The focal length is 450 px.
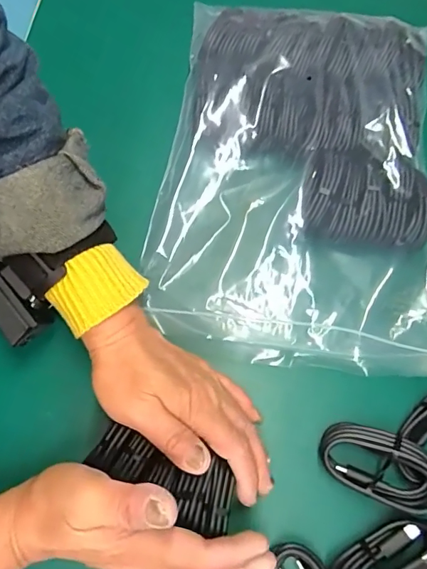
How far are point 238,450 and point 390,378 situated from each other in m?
0.131

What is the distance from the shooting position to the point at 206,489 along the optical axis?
280 millimetres

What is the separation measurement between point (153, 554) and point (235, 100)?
32.2 centimetres

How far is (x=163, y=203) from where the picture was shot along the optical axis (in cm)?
36.0

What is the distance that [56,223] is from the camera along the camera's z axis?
26.7 centimetres

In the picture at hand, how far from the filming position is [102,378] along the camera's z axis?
278mm

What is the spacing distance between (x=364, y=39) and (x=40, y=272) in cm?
35.1

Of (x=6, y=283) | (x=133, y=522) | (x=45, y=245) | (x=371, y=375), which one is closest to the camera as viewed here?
(x=133, y=522)

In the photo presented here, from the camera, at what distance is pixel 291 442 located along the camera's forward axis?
344mm

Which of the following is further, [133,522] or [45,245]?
[45,245]

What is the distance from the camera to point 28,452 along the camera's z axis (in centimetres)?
33.5

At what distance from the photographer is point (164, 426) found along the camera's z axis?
267 millimetres

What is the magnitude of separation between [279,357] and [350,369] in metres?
0.053

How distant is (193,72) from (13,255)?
0.250 m

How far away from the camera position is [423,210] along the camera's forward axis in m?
0.353

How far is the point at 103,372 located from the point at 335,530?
0.190 metres

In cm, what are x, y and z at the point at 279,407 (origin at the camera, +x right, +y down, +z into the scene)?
(5.0, 9.3, 34.9)

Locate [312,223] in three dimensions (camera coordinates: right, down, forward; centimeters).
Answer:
(7.9, -4.9, 36.3)

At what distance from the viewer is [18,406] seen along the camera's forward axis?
342 mm

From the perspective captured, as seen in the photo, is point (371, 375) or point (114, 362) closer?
point (114, 362)

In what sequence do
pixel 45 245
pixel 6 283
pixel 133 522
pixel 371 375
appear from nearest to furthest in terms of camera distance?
pixel 133 522 → pixel 45 245 → pixel 6 283 → pixel 371 375

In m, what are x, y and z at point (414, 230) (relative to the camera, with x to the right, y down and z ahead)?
(0.158, -0.043, 0.355)

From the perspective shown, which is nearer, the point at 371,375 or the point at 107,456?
the point at 107,456
